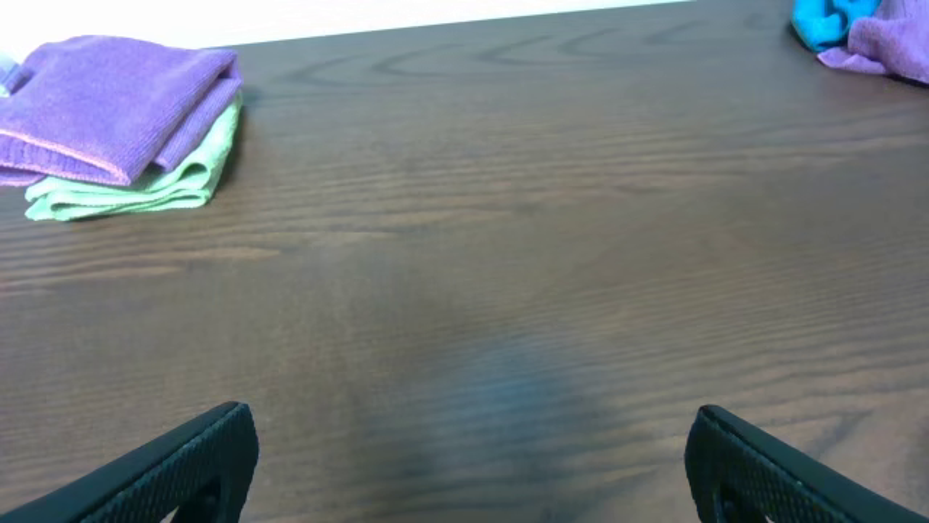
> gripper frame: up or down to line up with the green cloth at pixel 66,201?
Down
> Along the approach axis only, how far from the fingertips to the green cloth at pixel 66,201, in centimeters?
22.9 cm
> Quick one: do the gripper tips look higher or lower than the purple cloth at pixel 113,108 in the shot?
Lower
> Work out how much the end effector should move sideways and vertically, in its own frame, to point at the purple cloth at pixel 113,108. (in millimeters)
Left by 246 mm, up by 26 mm
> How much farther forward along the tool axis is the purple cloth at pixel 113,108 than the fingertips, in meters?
0.267 m
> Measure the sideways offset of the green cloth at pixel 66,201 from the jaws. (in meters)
Left by 0.271 m
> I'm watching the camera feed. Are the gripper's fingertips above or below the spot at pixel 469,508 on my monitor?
Above
